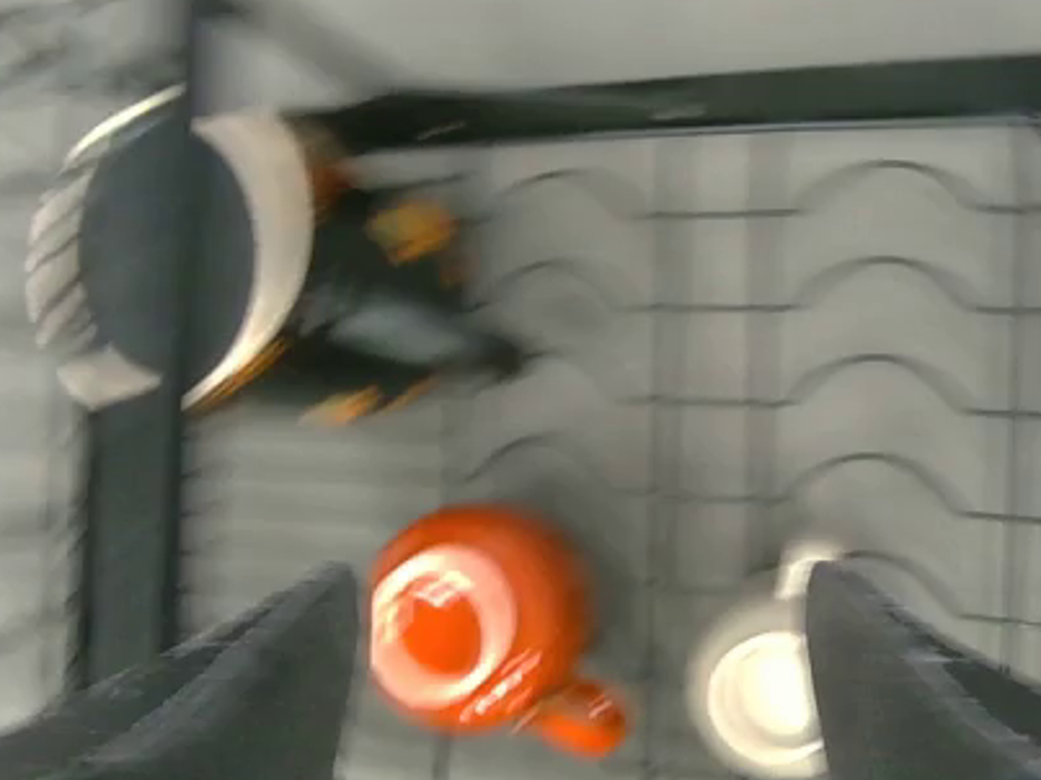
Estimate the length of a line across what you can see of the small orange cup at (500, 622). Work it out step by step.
Actual span ≈ 7.6 cm
Opposite edges: (484, 730), (518, 513)
Apparent span = √((518 - 484)² + (730 - 513)²) = 220 px
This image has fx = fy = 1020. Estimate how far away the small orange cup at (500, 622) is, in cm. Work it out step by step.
Distance = focal length · actual span / apparent span = 1020 · 7.6 / 220 = 35.2 cm
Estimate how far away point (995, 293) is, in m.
0.349
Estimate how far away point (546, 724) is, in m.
0.356
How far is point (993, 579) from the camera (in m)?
0.350
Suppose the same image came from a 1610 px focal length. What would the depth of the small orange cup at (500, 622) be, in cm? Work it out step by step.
Distance = focal length · actual span / apparent span = 1610 · 7.6 / 220 = 55.6 cm
